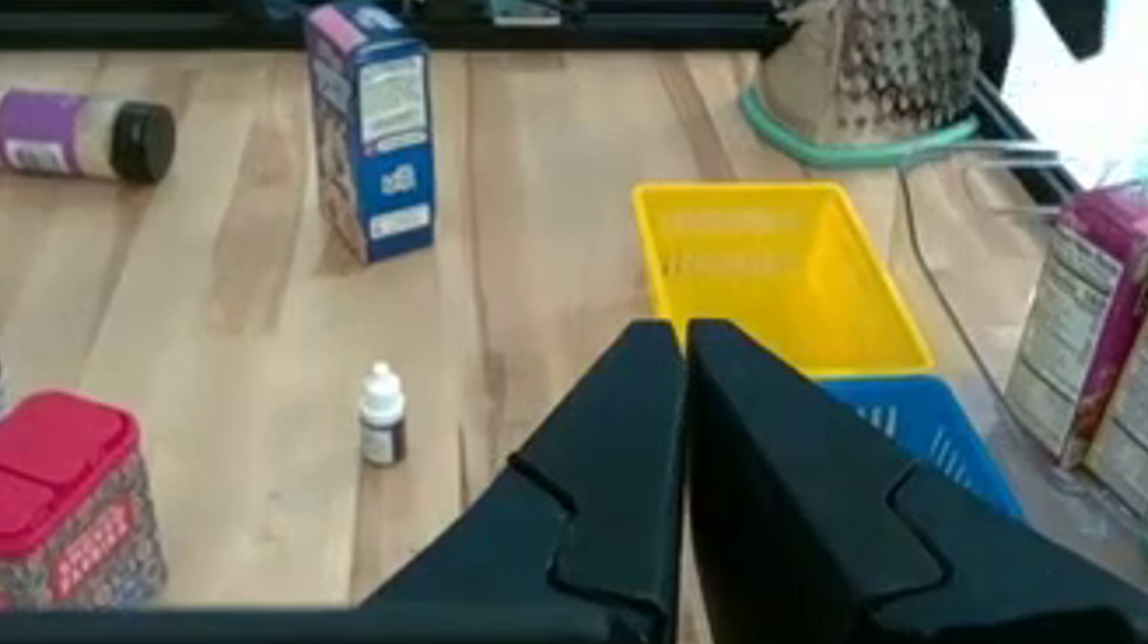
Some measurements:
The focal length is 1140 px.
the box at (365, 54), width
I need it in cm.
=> 6.0 cm
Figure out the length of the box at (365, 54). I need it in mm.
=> 133 mm
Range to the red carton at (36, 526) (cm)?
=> 35.5 cm
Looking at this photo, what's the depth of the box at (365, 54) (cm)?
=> 55.6 cm
